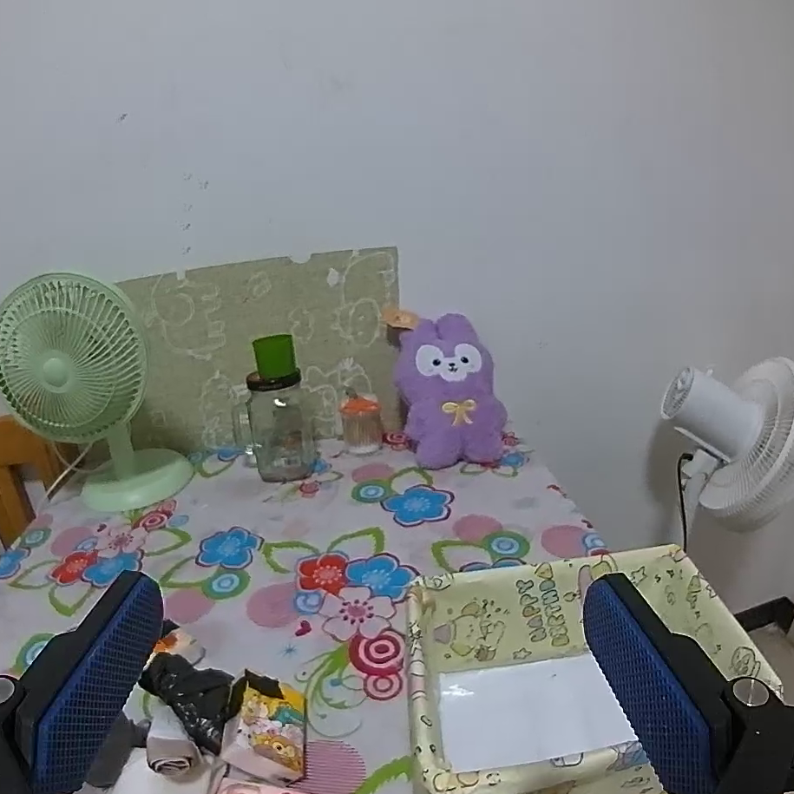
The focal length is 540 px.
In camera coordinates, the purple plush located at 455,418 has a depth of 69.3 cm.
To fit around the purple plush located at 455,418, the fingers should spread 12.0 cm.
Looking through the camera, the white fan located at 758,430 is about 66.2 cm away.
